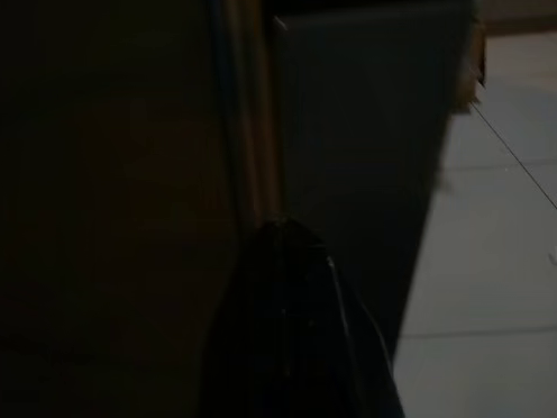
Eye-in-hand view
From this vantage point, how far off is the surface at [367, 323]? Use m. Answer: 0.077
What's the depth to the surface at [550, 376]? Use m. Answer: 0.887
which of the surface at [542, 338] and the surface at [240, 206] does the camera see from farther away Answer: surface at [542, 338]
Compute the depth of the surface at [399, 410] in camera coordinates. Use m. Answer: 0.073
